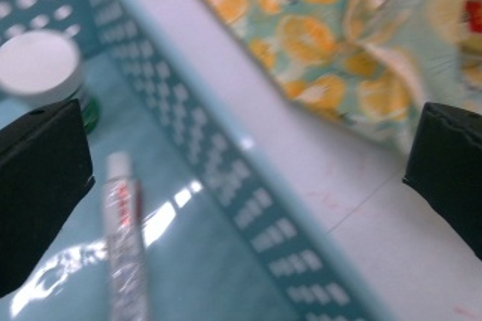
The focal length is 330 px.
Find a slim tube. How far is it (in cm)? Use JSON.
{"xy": [123, 247], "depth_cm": 16.2}
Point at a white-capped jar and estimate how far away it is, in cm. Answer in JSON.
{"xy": [38, 69], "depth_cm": 16.1}
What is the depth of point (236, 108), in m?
0.229
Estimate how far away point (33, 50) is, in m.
0.165
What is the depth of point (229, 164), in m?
0.146
